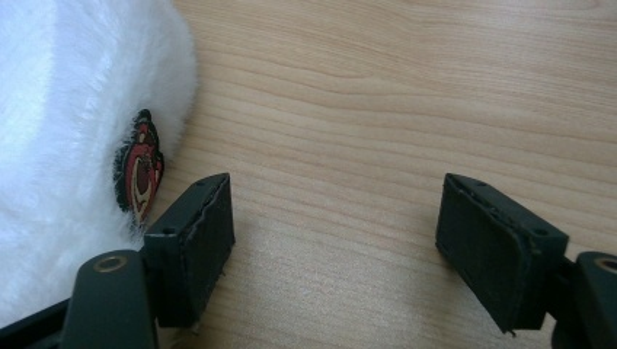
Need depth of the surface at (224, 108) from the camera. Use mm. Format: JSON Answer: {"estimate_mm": 133}
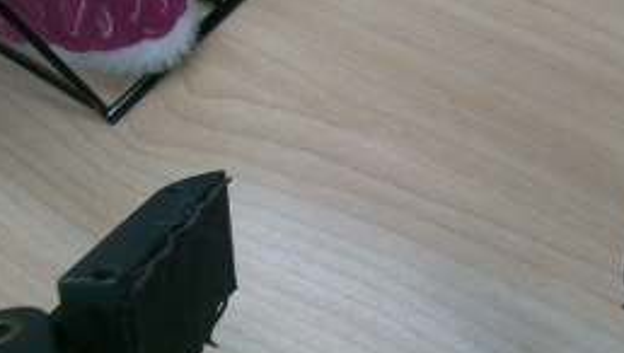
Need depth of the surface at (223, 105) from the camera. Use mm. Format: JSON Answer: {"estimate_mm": 196}
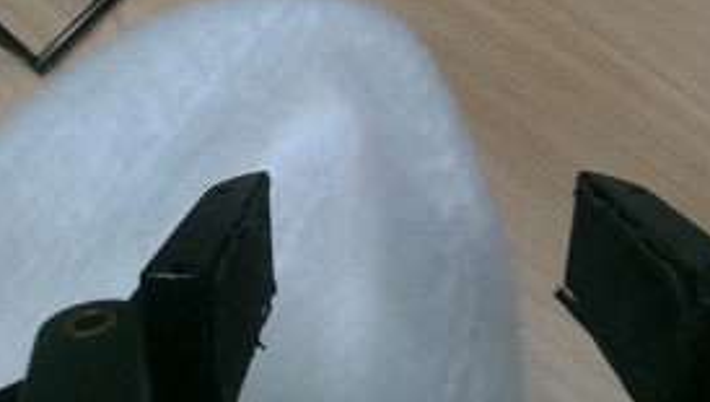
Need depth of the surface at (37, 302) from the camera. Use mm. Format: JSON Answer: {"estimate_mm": 161}
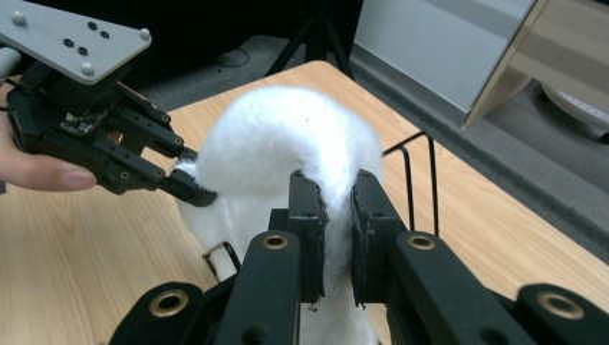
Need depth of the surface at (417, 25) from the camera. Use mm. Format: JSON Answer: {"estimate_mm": 1378}
